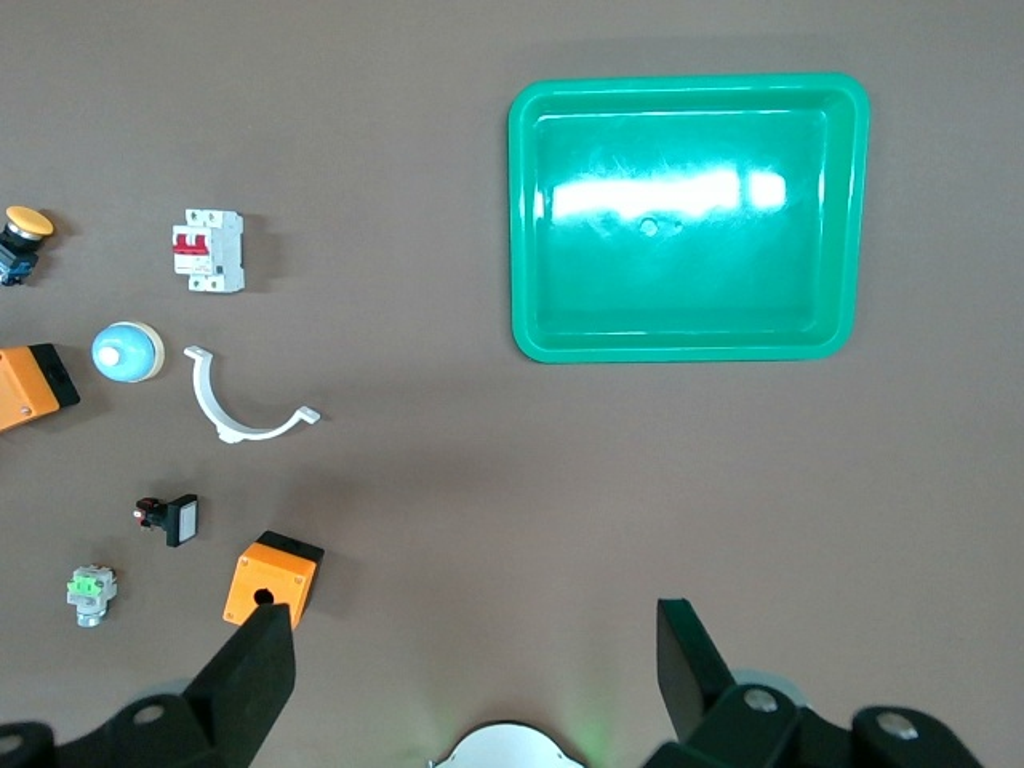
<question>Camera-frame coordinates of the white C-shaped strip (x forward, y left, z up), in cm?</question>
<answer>(65.8, 30.6, -4.8)</answer>
